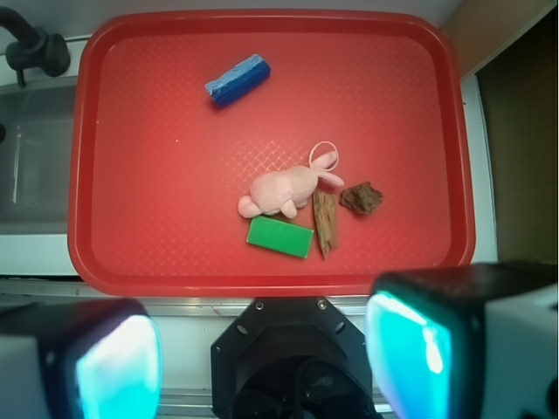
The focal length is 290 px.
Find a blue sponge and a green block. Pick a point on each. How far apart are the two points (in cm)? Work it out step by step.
Blue sponge: pixel (237, 80), depth ~ 29.5 cm
Green block: pixel (279, 236), depth ~ 29.2 cm
Gap across the image ~ 16.7 cm
Depth gap = 29.5 - 29.2 = 0.3 cm
Straight-line distance = sqrt(gap across the image**2 + depth gap**2) = sqrt(16.7**2 + 0.3**2) = 16.7 cm
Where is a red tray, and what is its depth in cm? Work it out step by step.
Pixel: (87, 175)
Opposite edges: (72, 154), (467, 154)
Size in pixels = 467 - 72 = 395 px
Physical size ~ 42.3 cm
Distance = focal length * physical size / size in pixels = 290 * 42.3 / 395 = 31.1 cm
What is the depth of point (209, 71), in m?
0.316
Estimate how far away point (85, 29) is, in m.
0.320
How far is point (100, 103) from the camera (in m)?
0.313
